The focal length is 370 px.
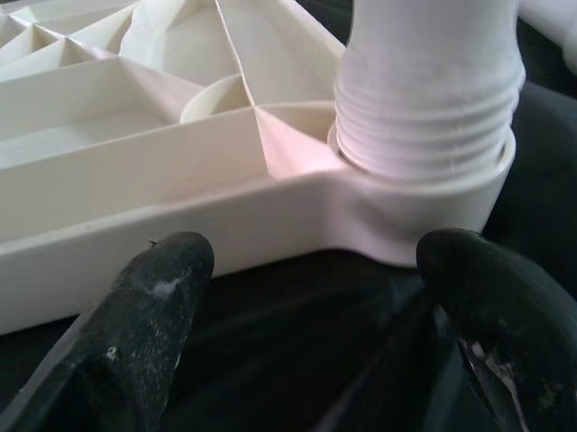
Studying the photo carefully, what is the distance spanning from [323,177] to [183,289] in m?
0.047

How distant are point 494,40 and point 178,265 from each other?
8.0 centimetres

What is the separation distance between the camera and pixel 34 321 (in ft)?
0.372

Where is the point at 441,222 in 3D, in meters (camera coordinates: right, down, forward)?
(0.043, 0.003, 0.101)

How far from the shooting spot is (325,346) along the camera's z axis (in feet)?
0.351

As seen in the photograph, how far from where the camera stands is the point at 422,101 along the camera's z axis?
79 mm

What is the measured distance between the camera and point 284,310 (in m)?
0.113

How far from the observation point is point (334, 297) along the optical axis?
0.113 metres

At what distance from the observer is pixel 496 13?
7.1 centimetres

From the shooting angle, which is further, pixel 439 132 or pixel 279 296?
pixel 279 296

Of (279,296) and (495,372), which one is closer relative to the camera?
(495,372)

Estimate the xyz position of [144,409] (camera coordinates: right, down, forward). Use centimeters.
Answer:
(-2.4, 3.4, 6.1)

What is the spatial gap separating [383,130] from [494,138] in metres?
0.027

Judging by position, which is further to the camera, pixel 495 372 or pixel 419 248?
pixel 419 248

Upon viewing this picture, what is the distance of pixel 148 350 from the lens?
62mm

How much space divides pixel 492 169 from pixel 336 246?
2.07 inches

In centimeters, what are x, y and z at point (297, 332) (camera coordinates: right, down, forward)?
(0.3, 3.7, 10.9)

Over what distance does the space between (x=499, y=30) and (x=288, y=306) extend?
88 mm

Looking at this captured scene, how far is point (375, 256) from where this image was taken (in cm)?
12.0

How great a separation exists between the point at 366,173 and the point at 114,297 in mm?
65

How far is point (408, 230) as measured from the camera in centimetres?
10.4
